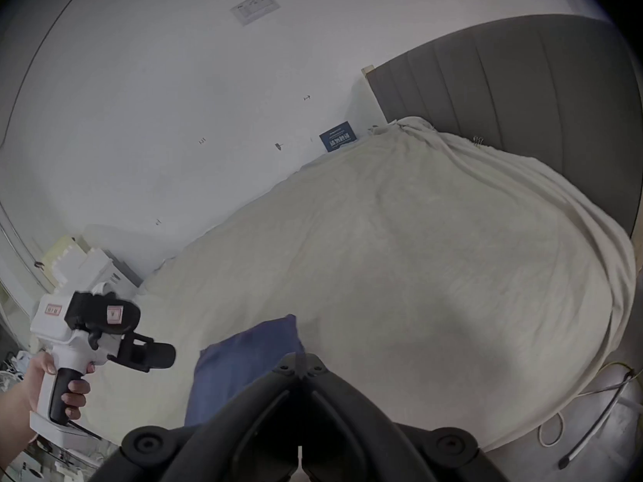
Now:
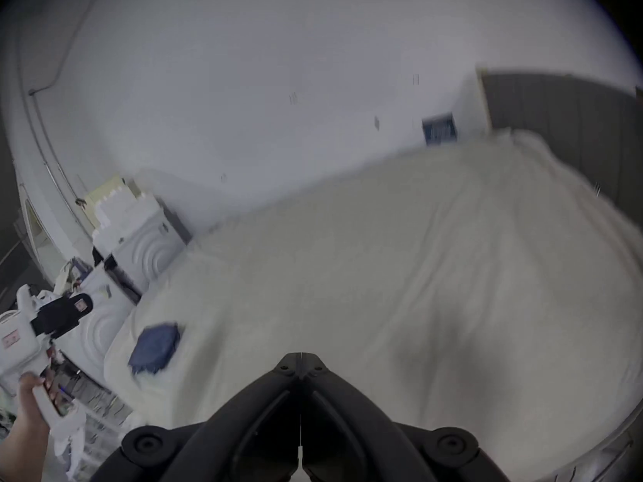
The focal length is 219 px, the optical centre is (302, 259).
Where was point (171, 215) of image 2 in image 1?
[121, 265]
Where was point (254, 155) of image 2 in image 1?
[179, 197]
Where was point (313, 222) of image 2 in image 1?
[223, 249]
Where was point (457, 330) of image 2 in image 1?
[305, 317]
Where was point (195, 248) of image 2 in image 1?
[143, 290]
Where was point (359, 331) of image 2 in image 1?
[236, 332]
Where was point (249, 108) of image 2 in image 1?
[167, 155]
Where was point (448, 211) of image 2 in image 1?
[319, 213]
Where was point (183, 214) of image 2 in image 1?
[131, 262]
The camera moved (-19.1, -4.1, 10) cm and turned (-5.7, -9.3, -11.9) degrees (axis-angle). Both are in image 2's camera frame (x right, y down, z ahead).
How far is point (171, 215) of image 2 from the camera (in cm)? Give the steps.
In image 1: (121, 265)
Lens distortion: too large to triangulate
Depth by eye ≈ 162.6 cm
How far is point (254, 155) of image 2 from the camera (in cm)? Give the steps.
In image 1: (179, 197)
Lens distortion: too large to triangulate
Depth by eye ≈ 118.2 cm
